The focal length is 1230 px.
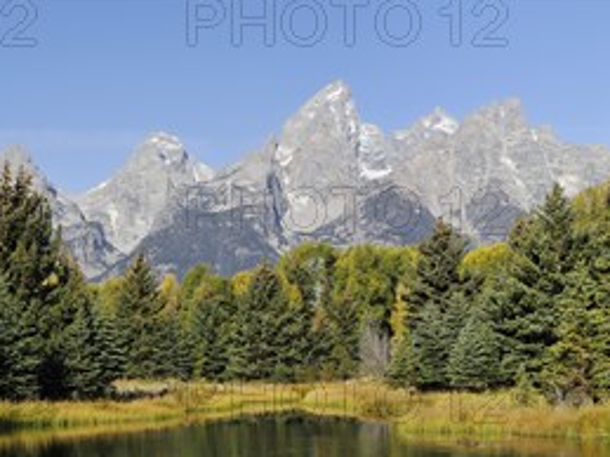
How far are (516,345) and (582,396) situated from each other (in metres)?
12.8

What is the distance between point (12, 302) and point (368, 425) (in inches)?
649

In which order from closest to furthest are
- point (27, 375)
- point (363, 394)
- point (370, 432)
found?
point (370, 432)
point (27, 375)
point (363, 394)

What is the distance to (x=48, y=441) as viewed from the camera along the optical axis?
40769 millimetres

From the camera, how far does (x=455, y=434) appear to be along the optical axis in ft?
135

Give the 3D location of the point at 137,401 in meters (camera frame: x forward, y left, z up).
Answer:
(61.31, 8.17, -8.51)

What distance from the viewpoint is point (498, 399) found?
50.3 metres

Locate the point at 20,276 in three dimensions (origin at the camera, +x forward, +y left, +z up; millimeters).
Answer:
(60879, 13714, -2337)

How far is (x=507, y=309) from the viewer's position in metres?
59.9

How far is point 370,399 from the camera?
67262mm

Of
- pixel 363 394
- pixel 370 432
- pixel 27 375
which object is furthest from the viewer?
pixel 363 394

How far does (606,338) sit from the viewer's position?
1715 inches

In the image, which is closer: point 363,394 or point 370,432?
point 370,432

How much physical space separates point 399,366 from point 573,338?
2985 cm

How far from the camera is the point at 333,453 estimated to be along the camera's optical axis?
34.9 meters

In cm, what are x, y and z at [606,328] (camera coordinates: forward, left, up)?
(4347, -1085, -361)

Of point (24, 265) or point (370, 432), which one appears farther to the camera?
point (24, 265)

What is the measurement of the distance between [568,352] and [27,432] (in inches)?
803

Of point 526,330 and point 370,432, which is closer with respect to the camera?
point 370,432

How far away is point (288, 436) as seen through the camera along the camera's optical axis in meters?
44.5

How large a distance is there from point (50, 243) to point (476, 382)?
22897 millimetres

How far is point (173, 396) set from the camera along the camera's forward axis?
221 feet

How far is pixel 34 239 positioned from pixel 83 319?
16.1ft
